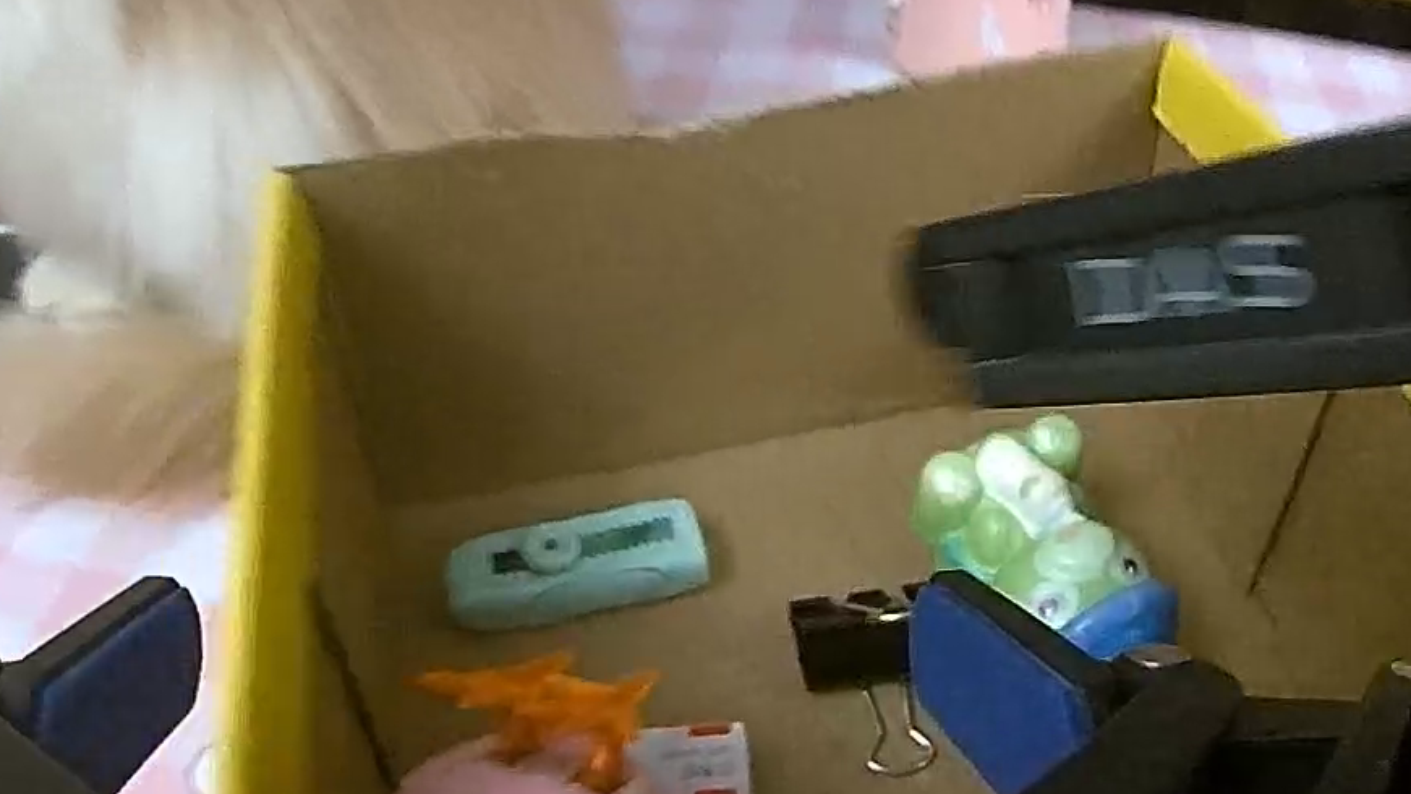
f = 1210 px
1. If the wrist camera were rolled a half turn about its viewing axis before the shot, which side of the mint cutter would the clip appear on, left or right?
A. right B. left
B
2. If the mint cutter were pushed straight toward the clip, which way would it move from the camera's view, right or left?
A. right B. left
A
